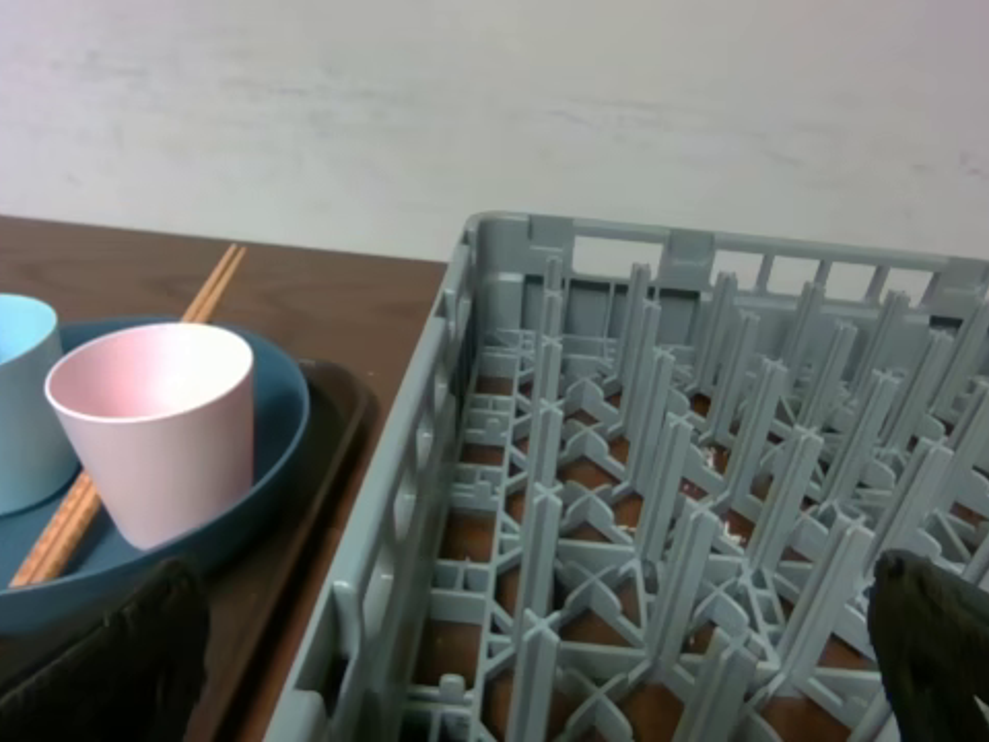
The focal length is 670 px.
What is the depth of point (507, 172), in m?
0.56
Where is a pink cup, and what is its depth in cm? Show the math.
Position in the image: (151, 390)
Edges: (126, 330), (221, 513)
Size in pixels = sqrt((221 - 126)^2 + (513 - 330)^2) = 206 px
Real size ≈ 9.1 cm
Distance from the camera = focal length * real size / size in pixels = 670 * 9.1 / 206 = 29.6 cm
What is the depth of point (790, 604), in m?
0.30
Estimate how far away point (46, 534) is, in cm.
28.0
